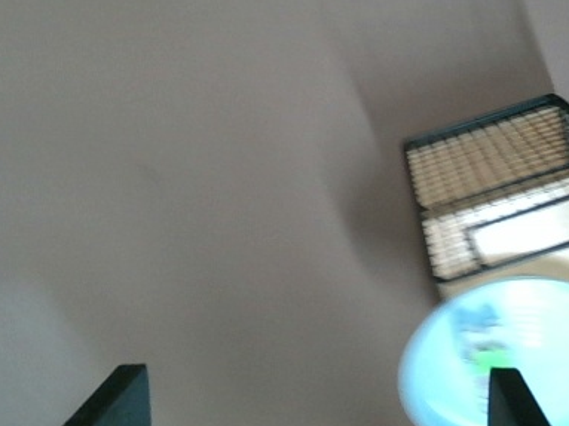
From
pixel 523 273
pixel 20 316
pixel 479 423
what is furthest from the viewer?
pixel 20 316

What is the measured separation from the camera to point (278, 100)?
0.56 m

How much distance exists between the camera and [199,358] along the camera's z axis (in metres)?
0.70

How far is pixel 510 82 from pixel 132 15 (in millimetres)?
357

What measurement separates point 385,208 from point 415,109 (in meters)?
0.11

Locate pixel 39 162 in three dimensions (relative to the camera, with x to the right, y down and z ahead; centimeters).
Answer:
(-24.6, -5.2, 61.4)

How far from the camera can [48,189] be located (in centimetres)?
62.7

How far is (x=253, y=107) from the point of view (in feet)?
1.84

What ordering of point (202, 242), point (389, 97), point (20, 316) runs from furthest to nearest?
point (20, 316), point (202, 242), point (389, 97)

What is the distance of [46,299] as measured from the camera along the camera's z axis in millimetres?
688

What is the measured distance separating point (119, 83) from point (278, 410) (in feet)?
1.40

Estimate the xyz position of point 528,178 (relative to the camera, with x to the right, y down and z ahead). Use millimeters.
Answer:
(178, -25, 403)

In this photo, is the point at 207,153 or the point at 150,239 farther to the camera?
the point at 150,239

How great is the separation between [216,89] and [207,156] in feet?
0.23

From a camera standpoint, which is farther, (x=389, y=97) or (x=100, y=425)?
(x=389, y=97)

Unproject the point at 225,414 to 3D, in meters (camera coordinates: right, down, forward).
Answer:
(-0.071, 0.248, 0.735)

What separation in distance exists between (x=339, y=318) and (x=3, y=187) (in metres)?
0.38

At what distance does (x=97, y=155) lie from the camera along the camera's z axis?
1.979 feet

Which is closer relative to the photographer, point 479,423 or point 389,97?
point 479,423

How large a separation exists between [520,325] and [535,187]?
0.12 metres

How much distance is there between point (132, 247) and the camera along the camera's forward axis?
0.65 meters

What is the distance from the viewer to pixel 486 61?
515 mm

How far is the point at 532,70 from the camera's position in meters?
0.51
